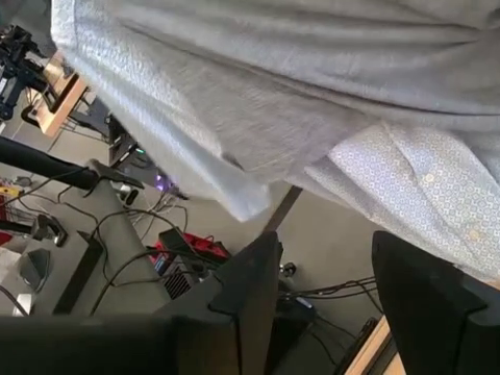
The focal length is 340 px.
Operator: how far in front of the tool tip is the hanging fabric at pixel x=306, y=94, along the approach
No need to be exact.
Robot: about 23 centimeters
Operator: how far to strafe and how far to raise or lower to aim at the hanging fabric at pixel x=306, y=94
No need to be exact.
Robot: 0 centimeters left, 3 centimeters up
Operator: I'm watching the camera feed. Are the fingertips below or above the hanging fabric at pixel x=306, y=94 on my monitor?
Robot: below
